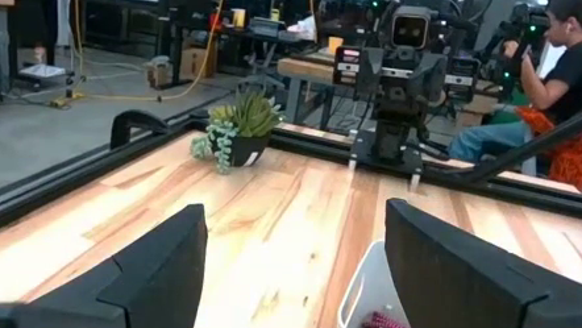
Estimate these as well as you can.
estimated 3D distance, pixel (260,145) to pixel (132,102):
132 inches
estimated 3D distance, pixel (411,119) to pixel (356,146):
4 inches
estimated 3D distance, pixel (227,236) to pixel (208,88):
159 inches
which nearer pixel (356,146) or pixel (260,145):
pixel (260,145)
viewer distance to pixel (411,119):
28 inches
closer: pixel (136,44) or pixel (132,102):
pixel (132,102)
